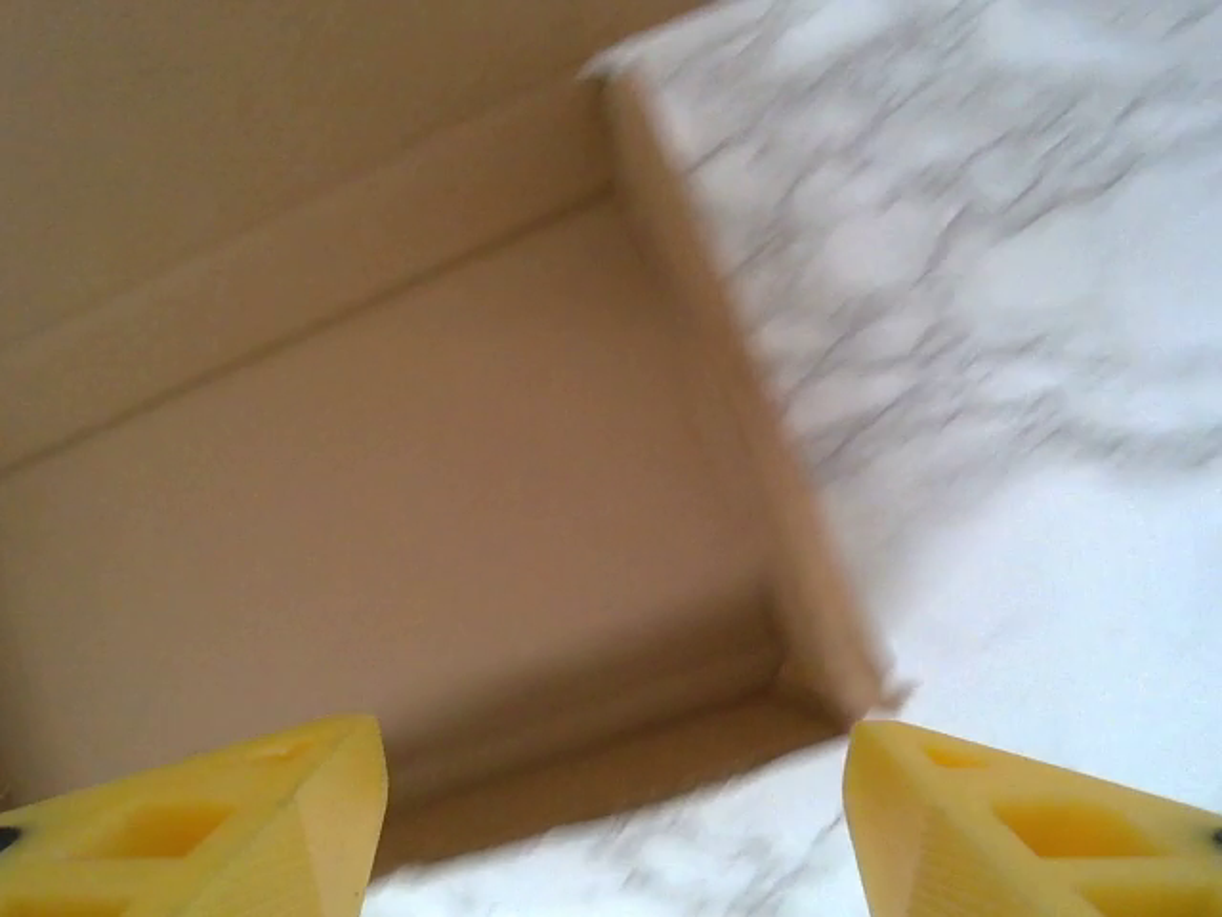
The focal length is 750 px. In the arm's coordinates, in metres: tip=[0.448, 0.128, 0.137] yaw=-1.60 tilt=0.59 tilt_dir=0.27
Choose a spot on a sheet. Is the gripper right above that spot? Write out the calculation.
Sheet: pixel (961, 195)
Where the gripper would land: (700, 647)
Error right in the image ≈ 0.074 m
Error up in the image ≈ 0.125 m
Image right, in the arm's axes = (cos(yaw), sin(yaw)) = (cos(-1.60), sin(-1.60)) = (-0.029, -1.000)
Image up, in the arm's axes = (-sin(yaw), cos(yaw)) = (1.000, -0.029)
Move = error right × image right + error up × image up = 0.074 × (-0.029, -1.000) + 0.125 × (1.000, -0.029) = (0.123, -0.078) m
Target = tip + move = (0.448, 0.128) + (0.123, -0.078) = (0.571, 0.050) m
Distance to move = √(0.123² + (-0.078)²) = 0.146 m
Lined up (within 0.02 m)? 0.146 ≥ 0.02, so no
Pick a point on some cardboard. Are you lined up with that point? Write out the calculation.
Cardboard: pixel (422, 457)
Where the gripper would land: (700, 647)
Error right in the image ≈ -0.085 m
Error up in the image ≈ 0.056 m
Image right, in the arm's axes = (cos(yaw), sin(yaw)) = (cos(-1.60), sin(-1.60)) = (-0.029, -1.000)
Image up, in the arm's axes = (-sin(yaw), cos(yaw)) = (1.000, -0.029)
Move = error right × image right + error up × image up = -0.085 × (-0.029, -1.000) + 0.056 × (1.000, -0.029) = (0.058, 0.083) m
Target = tip + move = (0.448, 0.128) + (0.058, 0.083) = (0.506, 0.211) m
Distance to move = √(0.058² + 0.083²) = 0.101 m
Lined up (within 0.02 m)? 0.101 ≥ 0.02, so no
